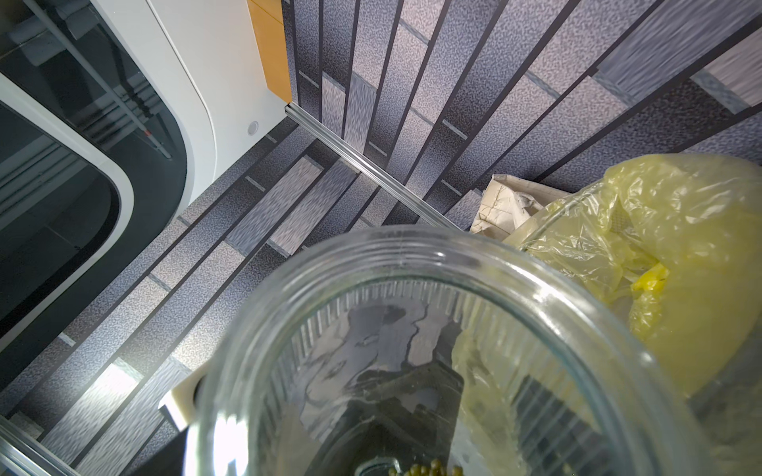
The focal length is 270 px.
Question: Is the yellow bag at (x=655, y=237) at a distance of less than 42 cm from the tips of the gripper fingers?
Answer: yes

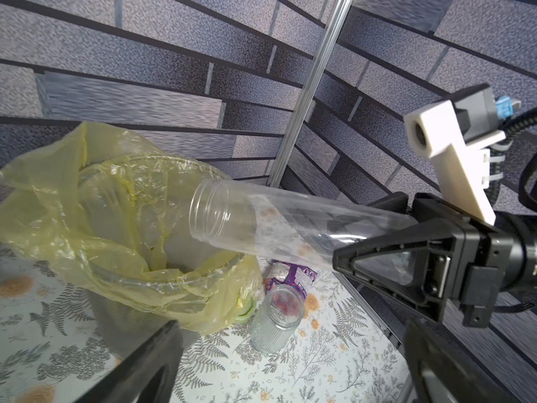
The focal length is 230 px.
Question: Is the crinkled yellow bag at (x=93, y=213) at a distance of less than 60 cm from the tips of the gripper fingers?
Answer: yes

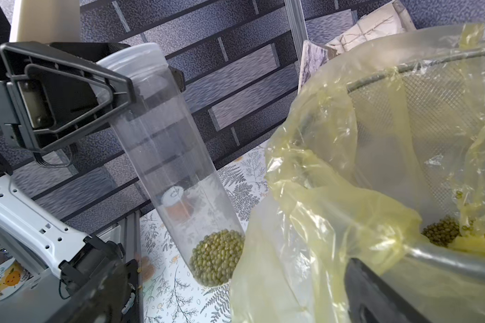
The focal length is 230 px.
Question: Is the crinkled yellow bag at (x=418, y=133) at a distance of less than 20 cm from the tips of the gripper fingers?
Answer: no

